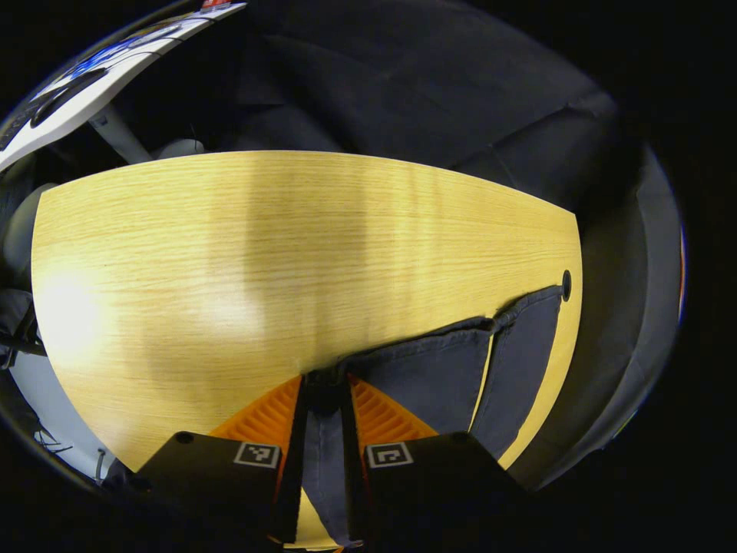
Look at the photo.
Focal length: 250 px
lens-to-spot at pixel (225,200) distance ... 11.7 cm.
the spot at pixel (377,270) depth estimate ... 15.8 cm.
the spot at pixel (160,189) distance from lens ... 9.8 cm.
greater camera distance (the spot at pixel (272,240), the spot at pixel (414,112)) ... The spot at pixel (414,112).
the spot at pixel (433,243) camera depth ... 17.6 cm.
